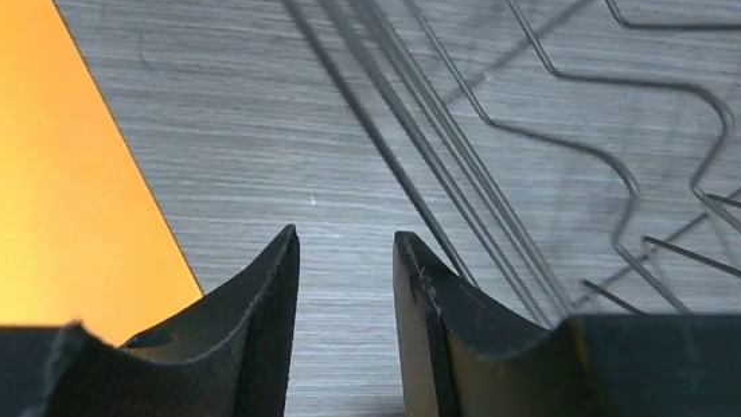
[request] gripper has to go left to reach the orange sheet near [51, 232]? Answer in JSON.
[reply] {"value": true}
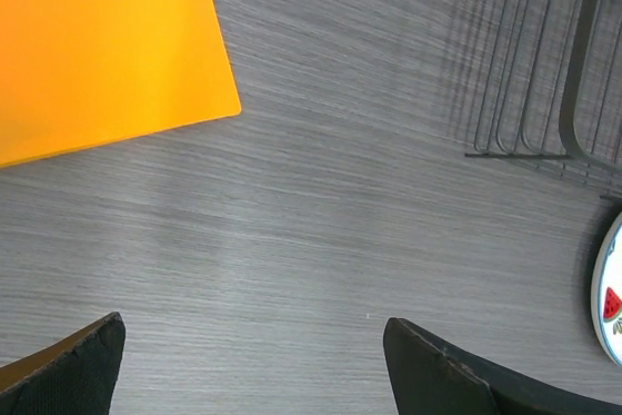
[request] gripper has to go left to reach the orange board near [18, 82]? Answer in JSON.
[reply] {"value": true}
